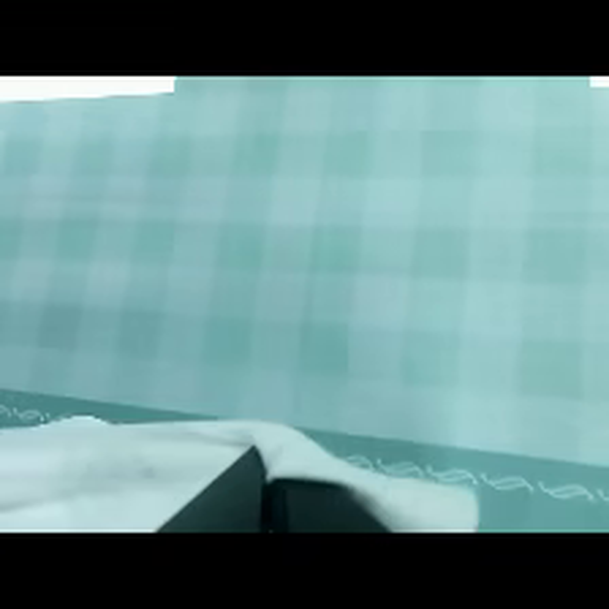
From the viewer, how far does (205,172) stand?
0.541m

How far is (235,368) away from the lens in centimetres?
49.4

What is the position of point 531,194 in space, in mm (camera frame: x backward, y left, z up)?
(-466, -199, 108)

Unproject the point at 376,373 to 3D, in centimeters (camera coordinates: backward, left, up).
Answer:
(-46.4, -8.4, -2.6)

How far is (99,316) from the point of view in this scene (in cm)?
53.4

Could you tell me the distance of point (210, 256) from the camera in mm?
522

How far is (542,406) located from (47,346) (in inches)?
15.81

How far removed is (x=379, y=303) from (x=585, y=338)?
14.4cm

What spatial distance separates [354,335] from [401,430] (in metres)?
0.079

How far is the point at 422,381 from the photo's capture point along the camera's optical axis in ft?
1.491

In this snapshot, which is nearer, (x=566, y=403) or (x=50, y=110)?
(x=566, y=403)

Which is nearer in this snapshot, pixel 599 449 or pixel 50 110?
pixel 599 449

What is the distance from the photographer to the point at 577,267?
1.462 ft

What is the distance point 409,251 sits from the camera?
48.0cm

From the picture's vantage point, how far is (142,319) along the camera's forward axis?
0.523 meters

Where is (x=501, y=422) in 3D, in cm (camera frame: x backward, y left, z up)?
(-43.4, -16.5, -5.9)

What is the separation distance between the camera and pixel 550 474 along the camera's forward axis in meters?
0.418

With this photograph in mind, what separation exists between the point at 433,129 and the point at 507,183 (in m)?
0.074

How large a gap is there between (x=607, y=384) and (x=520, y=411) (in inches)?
2.29

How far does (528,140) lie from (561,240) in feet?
0.277
